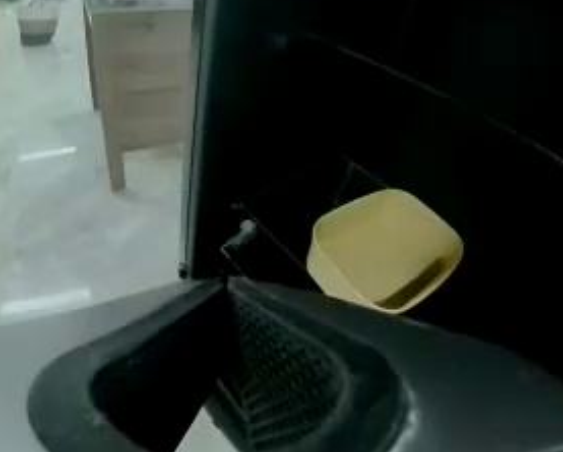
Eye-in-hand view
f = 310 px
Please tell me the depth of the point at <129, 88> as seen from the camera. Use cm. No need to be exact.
87 centimetres from the camera.
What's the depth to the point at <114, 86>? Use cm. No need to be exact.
I'd say 84 centimetres.
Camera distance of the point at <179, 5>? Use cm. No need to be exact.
About 80 centimetres from the camera.
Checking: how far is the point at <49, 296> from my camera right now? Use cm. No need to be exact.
Looks like 84 centimetres.
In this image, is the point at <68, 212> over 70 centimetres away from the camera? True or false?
True.
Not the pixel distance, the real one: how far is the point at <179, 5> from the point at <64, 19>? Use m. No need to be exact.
Roughly 3.42 metres in a straight line.
